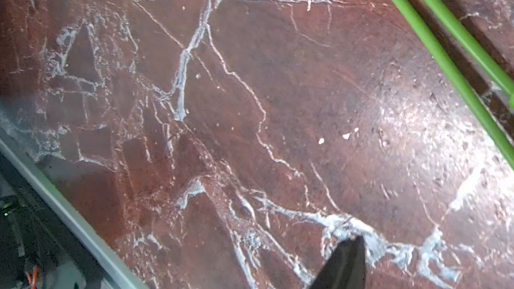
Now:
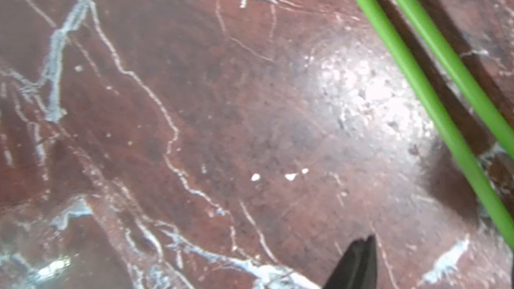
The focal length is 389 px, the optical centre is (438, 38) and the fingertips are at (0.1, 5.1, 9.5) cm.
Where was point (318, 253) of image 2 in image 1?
[369, 197]
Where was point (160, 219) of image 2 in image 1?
[254, 188]
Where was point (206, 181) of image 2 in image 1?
[286, 150]
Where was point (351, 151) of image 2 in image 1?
[388, 107]
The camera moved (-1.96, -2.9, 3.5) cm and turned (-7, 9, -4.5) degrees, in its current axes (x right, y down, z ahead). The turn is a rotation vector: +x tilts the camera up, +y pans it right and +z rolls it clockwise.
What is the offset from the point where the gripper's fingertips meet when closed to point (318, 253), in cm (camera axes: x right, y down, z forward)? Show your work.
Match in image 1: (369, 197)
Lens distortion: small
Corrected for the turn = (369, 197) rotated by (7, -9, 4.5) degrees = (297, 141)
Parallax in y = 141 - 253 = -112 px
Pixels from centre = 141 - 38 = 103 px
Depth = (focal length * move down - pixels from centre * move ahead) / parallax = (389 * (-2.9) - 103 * 3.5) / (-112) = (-1128.1 - 360.5) / (-112) = -1488.6 / (-112) = 13.3 cm
Right of the camera ≈ -4.1 cm
Down from the camera ≈ 6.8 cm
From the fingertips = (right, down, depth) - fingertips = (-4.1, 6.8, 13.3) - (0.1, 5.1, 9.5) = (-4.2, 1.7, 3.8) cm
Would closing now pinch that exact spot? no
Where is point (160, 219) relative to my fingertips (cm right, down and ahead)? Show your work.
Match in image 1: (254, 188)
Lens distortion: small
Corrected for the turn = (254, 188) rotated by (7, -9, 4.5) degrees = (171, 129)
Parallax in y = 129 - 219 = -90 px
Pixels from centre = 129 - 38 = 91 px
Depth = (focal length * move down - pixels from centre * move ahead) / parallax = (389 * (-2.9) - 91 * 3.5) / (-90) = (-1128.1 - 318.5) / (-90) = -1446.6 / (-90) = 16.1 cm
Right of the camera ≈ -11.5 cm
Down from the camera ≈ 7.0 cm
From the fingertips = (right, down, depth) - fingertips = (-11.5, 7.0, 16.1) - (0.1, 5.1, 9.5) = (-11.6, 1.9, 6.6) cm
Would closing now pinch that exact spot? no
